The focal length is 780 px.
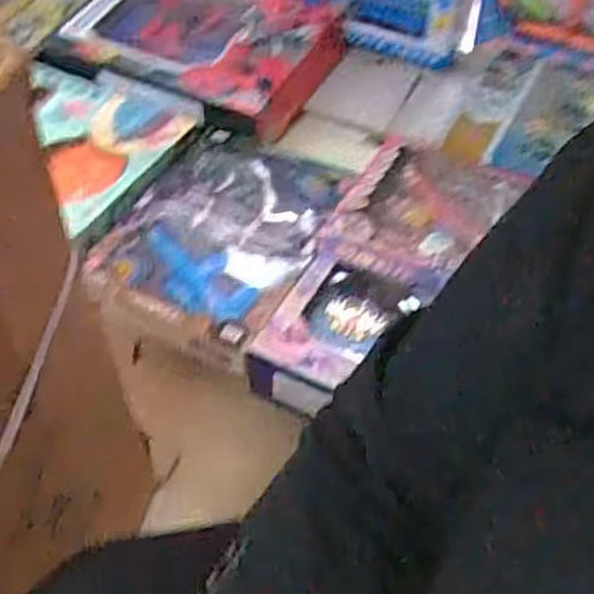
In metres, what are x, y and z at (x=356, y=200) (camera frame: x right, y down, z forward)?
(0.091, -0.147, 1.194)

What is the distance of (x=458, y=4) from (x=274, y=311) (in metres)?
0.782

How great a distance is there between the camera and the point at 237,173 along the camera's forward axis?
50.55 inches

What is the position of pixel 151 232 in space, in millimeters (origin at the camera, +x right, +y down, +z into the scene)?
(-214, -94, 1157)

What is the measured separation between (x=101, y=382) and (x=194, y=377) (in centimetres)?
12.3

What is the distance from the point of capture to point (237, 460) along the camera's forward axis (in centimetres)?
105.7

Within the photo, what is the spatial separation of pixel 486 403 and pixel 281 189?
35.89 inches

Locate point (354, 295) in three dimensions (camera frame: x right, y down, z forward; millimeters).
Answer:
(75, -2, 1033)

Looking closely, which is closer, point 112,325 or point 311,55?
point 112,325

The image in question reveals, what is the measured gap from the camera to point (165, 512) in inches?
39.91

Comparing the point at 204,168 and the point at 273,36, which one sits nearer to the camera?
the point at 204,168

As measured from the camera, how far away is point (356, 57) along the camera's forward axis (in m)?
1.499

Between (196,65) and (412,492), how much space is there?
1160 millimetres

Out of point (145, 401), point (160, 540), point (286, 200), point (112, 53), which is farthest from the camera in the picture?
point (112, 53)

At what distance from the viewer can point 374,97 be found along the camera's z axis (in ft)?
4.950

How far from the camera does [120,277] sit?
108.5 cm

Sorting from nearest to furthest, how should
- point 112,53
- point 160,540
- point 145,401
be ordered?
point 160,540 → point 145,401 → point 112,53

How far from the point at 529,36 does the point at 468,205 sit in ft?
1.531

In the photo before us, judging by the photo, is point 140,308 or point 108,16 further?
point 108,16

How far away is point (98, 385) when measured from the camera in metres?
1.015

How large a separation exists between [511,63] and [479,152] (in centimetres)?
29.4

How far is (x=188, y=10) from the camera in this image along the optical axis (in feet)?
5.029

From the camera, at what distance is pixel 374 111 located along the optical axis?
4.912ft
